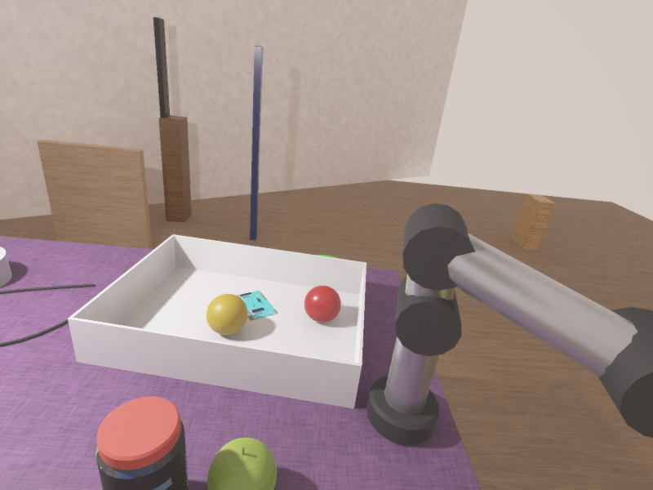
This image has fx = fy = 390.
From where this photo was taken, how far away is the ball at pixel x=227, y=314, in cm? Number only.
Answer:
60.2
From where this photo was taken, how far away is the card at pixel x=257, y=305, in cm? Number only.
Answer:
72.0
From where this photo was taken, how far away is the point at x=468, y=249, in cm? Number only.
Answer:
37.5
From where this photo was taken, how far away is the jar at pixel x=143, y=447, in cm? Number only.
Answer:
31.6
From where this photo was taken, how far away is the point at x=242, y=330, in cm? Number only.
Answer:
65.2
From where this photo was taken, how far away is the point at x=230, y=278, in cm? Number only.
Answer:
80.2
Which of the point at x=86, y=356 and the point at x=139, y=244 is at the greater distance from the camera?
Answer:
point at x=139, y=244
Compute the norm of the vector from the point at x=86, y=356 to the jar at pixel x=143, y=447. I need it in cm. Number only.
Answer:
29.8
